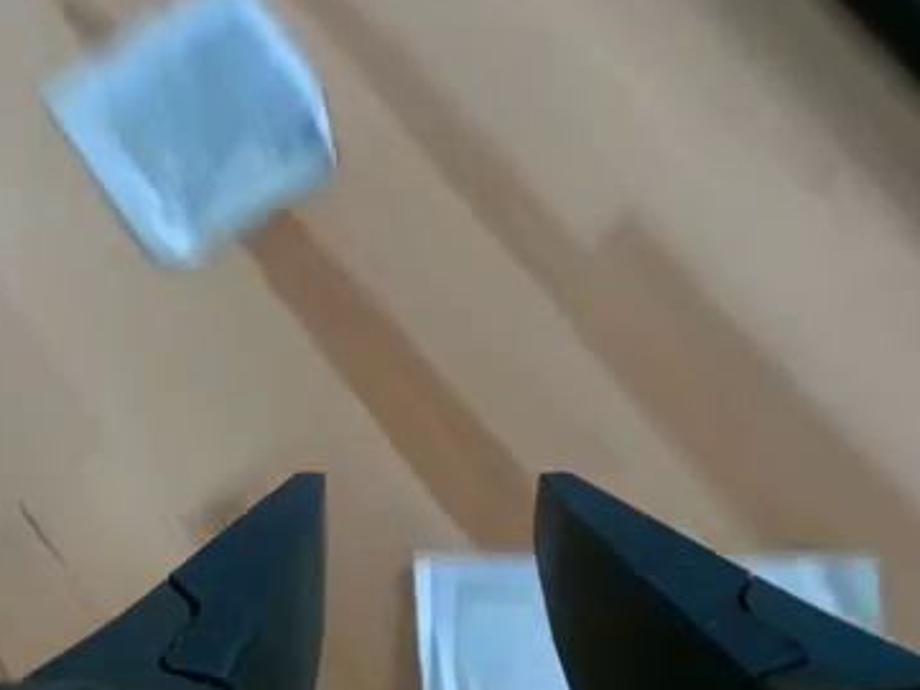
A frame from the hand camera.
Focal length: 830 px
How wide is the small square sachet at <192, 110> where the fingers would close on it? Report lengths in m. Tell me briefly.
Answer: 0.053 m
